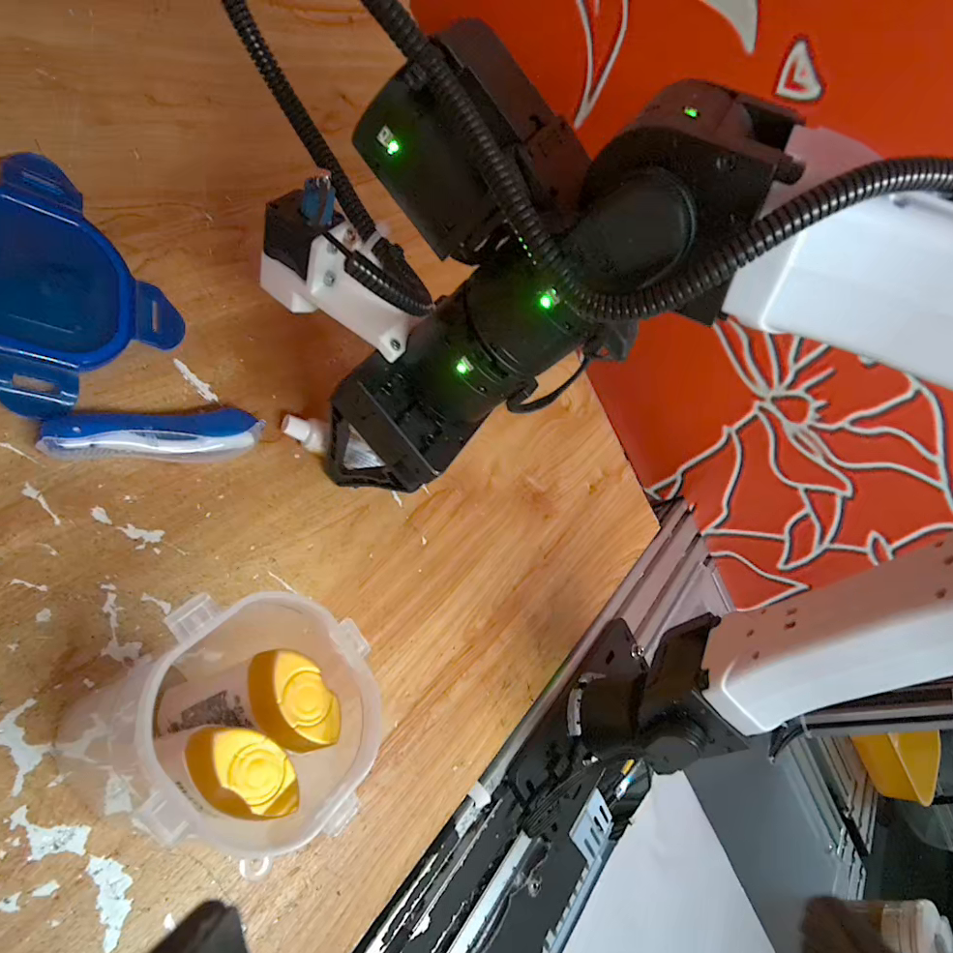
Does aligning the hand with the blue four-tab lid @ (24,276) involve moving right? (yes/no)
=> no
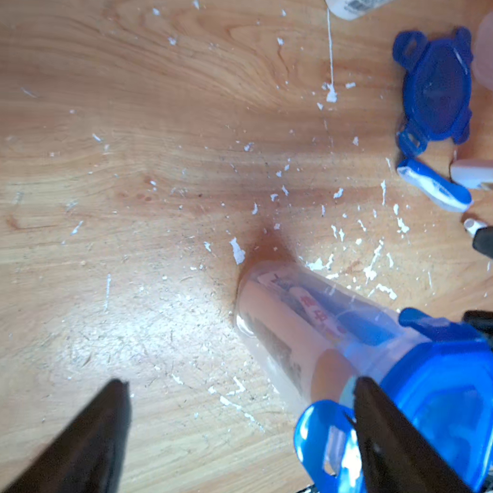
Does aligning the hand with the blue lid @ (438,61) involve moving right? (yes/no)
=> yes
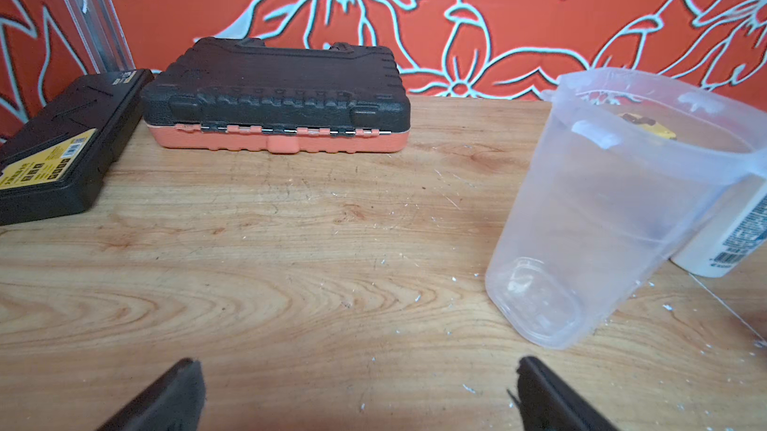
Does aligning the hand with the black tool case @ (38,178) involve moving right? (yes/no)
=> no
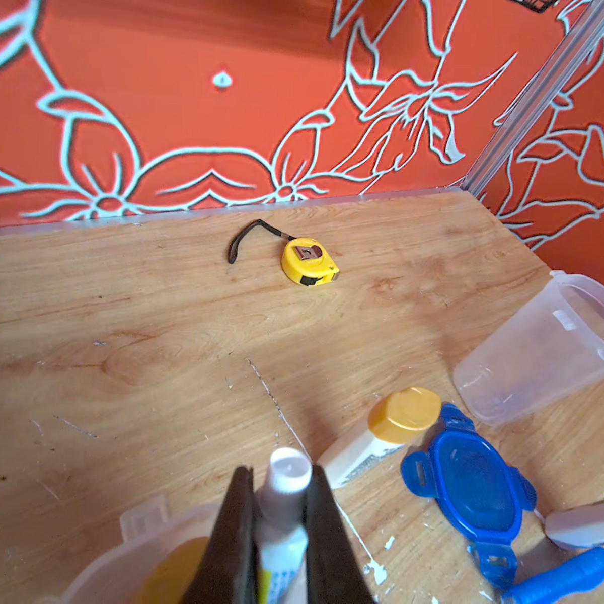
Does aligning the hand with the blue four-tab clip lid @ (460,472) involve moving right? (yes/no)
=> yes
